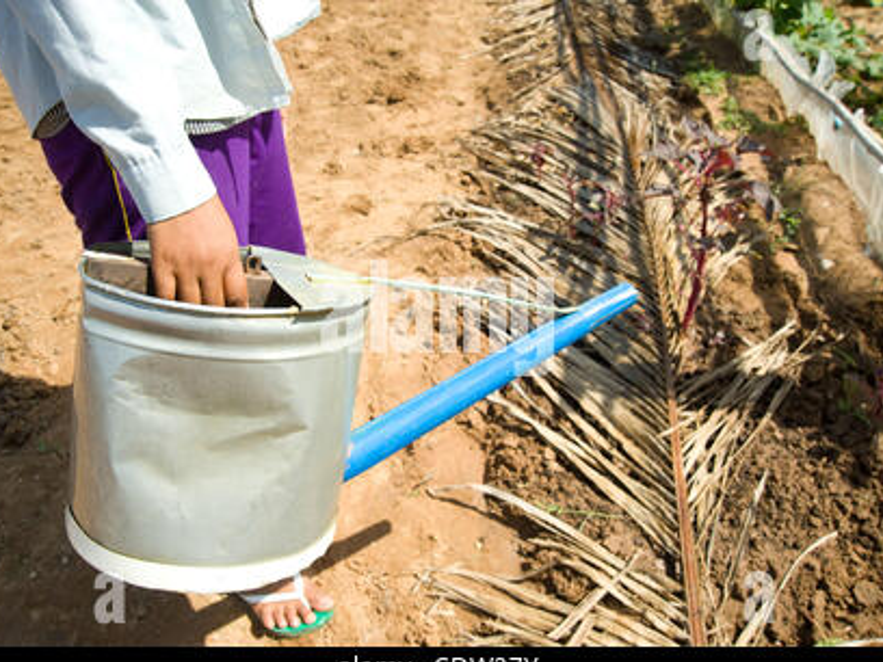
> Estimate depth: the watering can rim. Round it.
66 centimetres
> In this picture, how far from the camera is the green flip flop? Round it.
119 centimetres
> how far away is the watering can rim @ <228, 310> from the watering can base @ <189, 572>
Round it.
25 centimetres
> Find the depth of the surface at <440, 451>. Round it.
144 centimetres
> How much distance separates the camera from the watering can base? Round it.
75 centimetres
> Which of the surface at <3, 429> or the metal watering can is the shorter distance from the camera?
the metal watering can
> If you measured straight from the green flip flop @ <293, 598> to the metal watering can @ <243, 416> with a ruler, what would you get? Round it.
57 centimetres
